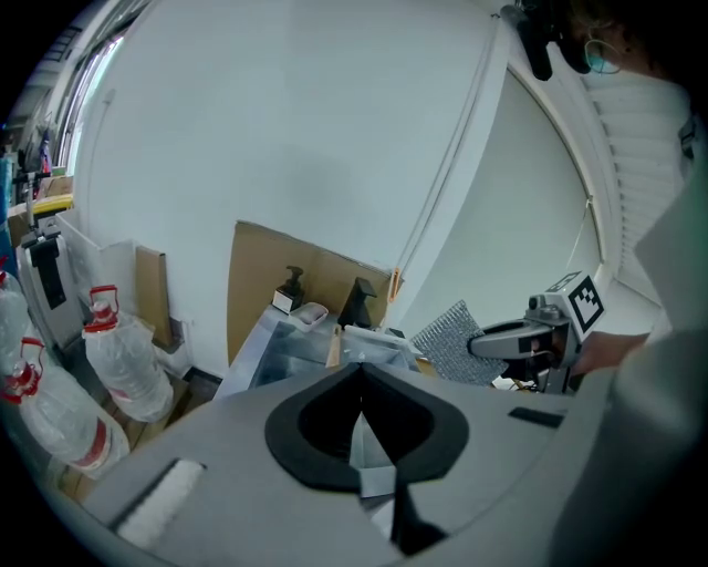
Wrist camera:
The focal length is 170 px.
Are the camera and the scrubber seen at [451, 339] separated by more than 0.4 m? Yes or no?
no
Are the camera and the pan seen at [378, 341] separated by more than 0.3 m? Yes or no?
yes
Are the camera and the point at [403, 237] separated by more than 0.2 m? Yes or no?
yes
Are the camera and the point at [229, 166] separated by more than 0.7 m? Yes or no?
no
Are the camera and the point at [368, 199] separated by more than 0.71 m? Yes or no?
no
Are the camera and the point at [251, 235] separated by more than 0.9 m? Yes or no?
no
